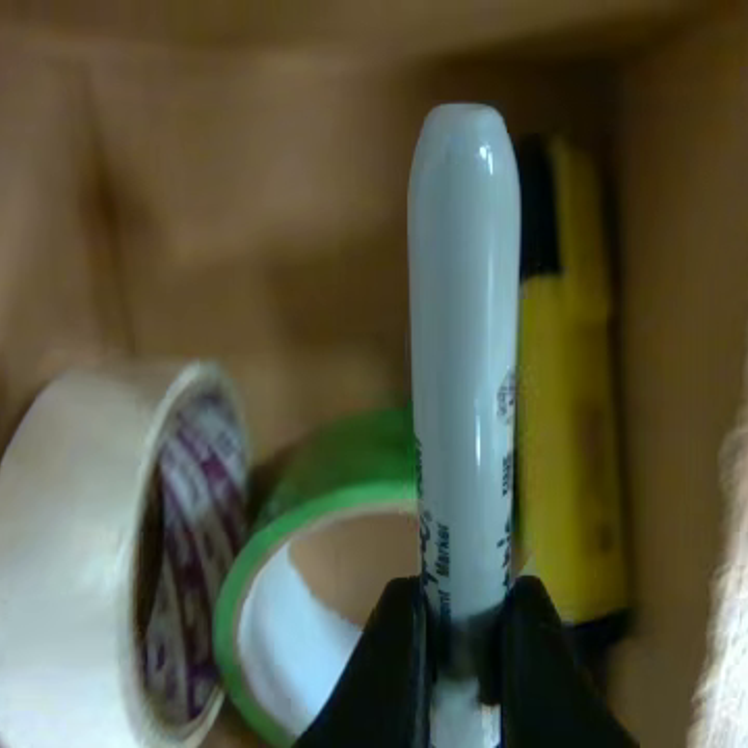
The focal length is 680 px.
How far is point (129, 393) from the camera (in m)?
0.142
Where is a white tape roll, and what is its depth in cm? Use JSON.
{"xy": [115, 526], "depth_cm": 12.8}
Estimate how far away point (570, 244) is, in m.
0.145
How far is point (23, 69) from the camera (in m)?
0.164
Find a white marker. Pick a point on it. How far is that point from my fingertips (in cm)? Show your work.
Where the fingertips would meet: at (468, 614), depth ~ 9.5 cm
White marker: at (462, 177), depth ~ 6.5 cm
Ahead = object depth - fingertip depth = 6.5 - 9.5 = -3.0 cm
Right of the fingertips ~ 0.0 cm
Down from the fingertips ~ -5.3 cm
Straight-line distance = sqrt(ahead**2 + right**2 + down**2) = sqrt((-3.0)**2 + 0.0**2 + (-5.3)**2) = 6.1 cm
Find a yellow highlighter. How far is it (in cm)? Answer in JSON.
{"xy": [572, 518], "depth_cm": 14.8}
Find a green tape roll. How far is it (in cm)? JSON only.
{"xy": [281, 684], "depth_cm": 17.6}
